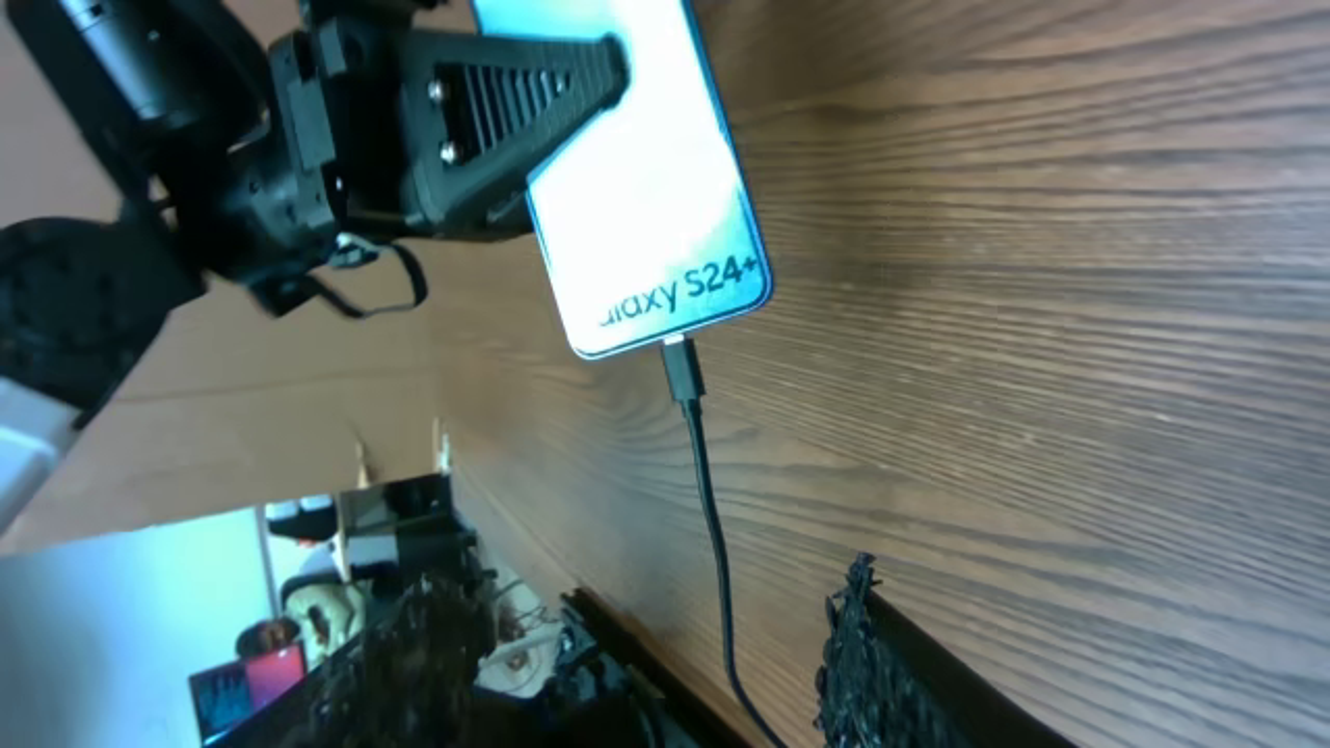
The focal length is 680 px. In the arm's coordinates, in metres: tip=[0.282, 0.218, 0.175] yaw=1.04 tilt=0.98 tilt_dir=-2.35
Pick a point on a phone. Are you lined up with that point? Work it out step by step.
Phone: at (657, 269)
Spot straight below the gripper: (1181, 412)
Gap right in the picture: about -0.117 m
Gap up in the picture: about 0.039 m
Picture right, in the arm's axes = (cos(yaw), sin(yaw)) = (cos(1.04), sin(1.04)) = (0.506, 0.862)
Picture up, in the arm's axes = (-sin(yaw), cos(yaw)) = (-0.862, 0.506)
Move = gap right * picture right + gap up * picture up = -0.117 * (0.506, 0.862) + 0.039 * (-0.862, 0.506) = (-0.093, -0.081) m
Goal = tip + move = (0.282, 0.218) + (-0.093, -0.081) = (0.189, 0.137) m
Distance to move = sqrt((-0.093)^2 + (-0.081)^2) = 0.123 m
Lined up (within 0.02 m)? 0.123 >= 0.02, so no
